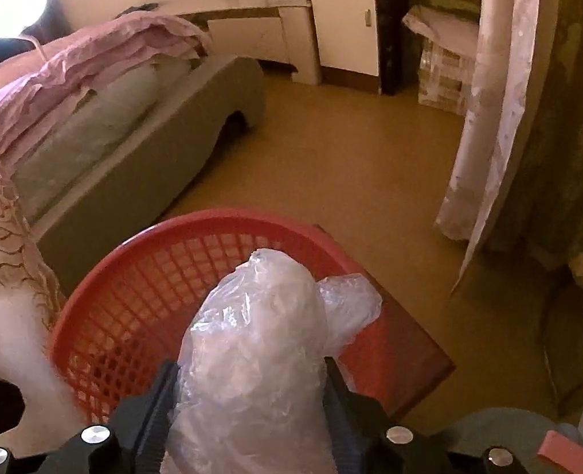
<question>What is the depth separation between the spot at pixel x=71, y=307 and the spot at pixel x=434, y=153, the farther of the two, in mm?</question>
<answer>927</answer>
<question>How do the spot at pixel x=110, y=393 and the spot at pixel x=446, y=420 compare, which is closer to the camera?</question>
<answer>spot at pixel x=110, y=393</answer>
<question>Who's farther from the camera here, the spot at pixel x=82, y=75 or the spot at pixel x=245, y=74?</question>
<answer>spot at pixel x=245, y=74</answer>
